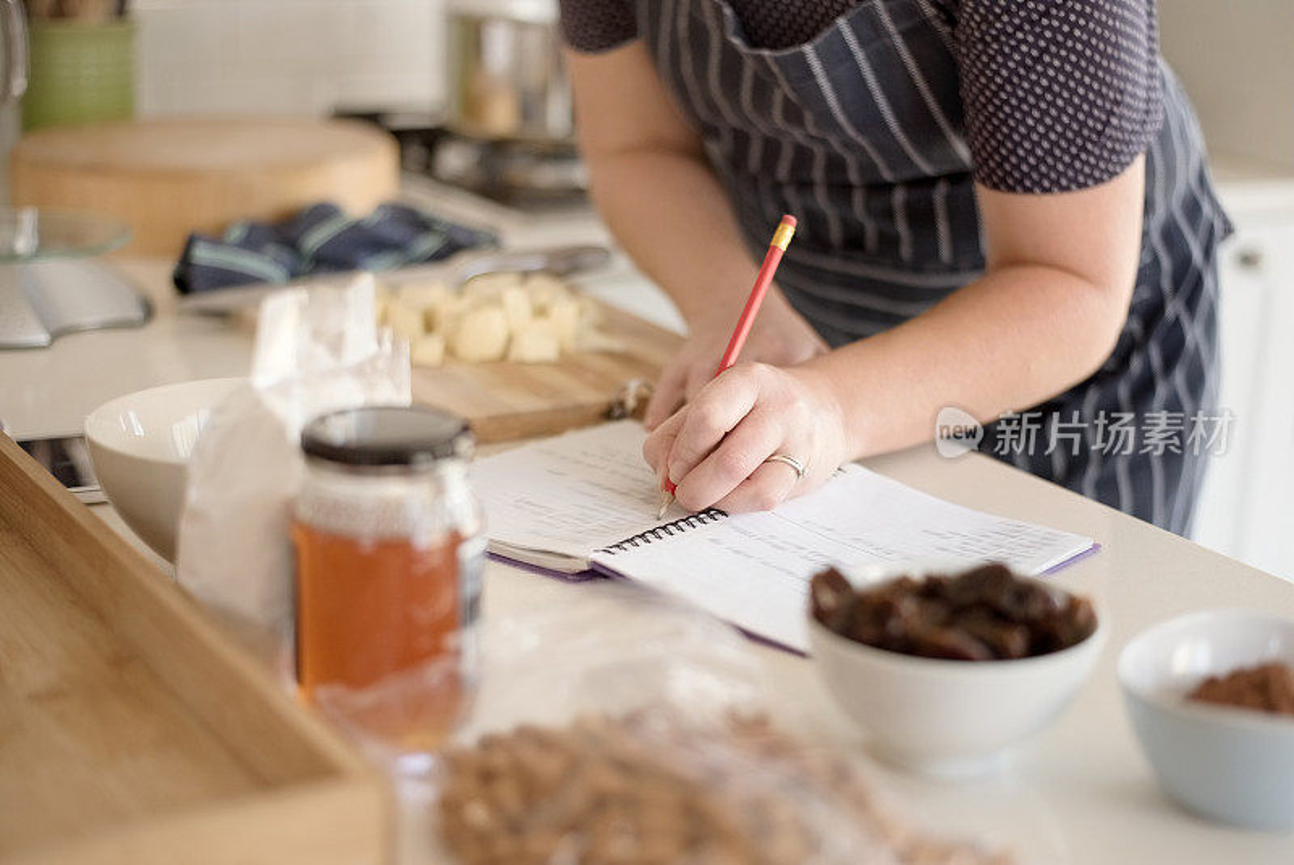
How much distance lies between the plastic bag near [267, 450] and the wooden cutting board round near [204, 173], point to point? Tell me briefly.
About 0.95 m, straight-line.

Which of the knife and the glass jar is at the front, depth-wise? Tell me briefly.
Looks like the glass jar.

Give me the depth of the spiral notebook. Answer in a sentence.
It's roughly 1.26 m from the lens.

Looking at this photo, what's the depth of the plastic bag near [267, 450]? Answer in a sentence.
The plastic bag near [267, 450] sits about 1.08 m away.

